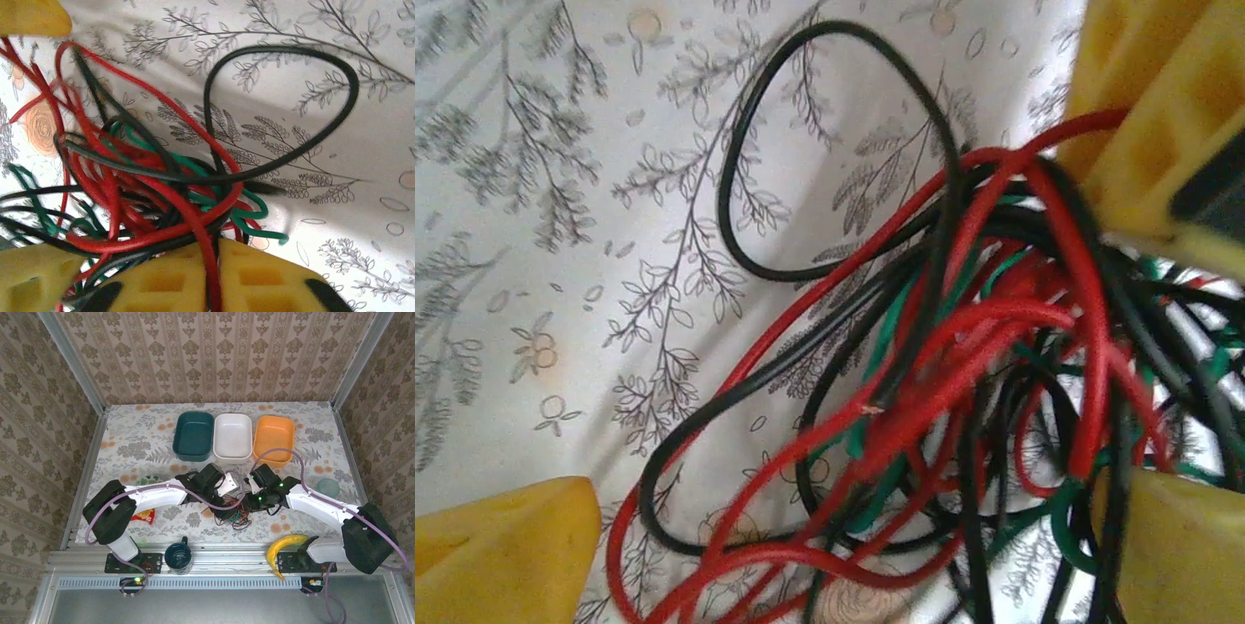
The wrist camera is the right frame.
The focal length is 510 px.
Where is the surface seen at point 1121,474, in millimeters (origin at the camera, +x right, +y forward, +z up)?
(47, 82, -26)

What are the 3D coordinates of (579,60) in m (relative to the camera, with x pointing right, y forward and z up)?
(-0.071, 0.140, 0.070)

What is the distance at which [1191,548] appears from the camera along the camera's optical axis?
66mm

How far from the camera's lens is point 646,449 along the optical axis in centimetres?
13.1

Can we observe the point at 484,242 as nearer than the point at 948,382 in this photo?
No

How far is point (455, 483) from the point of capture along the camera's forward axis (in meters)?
0.123

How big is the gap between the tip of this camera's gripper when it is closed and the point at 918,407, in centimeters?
2.7

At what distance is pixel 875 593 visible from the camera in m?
0.134

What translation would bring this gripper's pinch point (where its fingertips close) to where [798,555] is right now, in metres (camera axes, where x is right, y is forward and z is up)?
(-0.010, 0.014, -0.017)

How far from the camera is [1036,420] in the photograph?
14.4cm

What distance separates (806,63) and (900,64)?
2.8cm

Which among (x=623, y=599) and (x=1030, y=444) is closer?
(x=623, y=599)

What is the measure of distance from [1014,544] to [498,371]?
146 millimetres

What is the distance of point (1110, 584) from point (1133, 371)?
0.120ft

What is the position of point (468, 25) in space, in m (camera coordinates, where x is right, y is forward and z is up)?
(-0.100, 0.136, 0.078)

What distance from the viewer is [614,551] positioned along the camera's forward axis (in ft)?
0.388

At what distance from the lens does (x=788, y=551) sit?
0.351 ft

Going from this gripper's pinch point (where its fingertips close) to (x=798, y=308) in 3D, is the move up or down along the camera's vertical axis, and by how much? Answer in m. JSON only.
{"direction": "up", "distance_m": 0.035}

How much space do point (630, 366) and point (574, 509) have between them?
52 mm

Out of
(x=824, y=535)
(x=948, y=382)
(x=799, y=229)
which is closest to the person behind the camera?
(x=948, y=382)

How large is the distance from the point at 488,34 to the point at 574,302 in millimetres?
78

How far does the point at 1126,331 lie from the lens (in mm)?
81

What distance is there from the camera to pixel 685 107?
0.142 meters

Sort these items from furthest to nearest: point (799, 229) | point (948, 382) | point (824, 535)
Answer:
point (799, 229) → point (824, 535) → point (948, 382)

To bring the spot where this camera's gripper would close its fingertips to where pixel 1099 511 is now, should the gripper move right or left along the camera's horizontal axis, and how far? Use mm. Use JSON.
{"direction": "right", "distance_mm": 46}

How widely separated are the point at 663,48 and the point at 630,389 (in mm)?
96
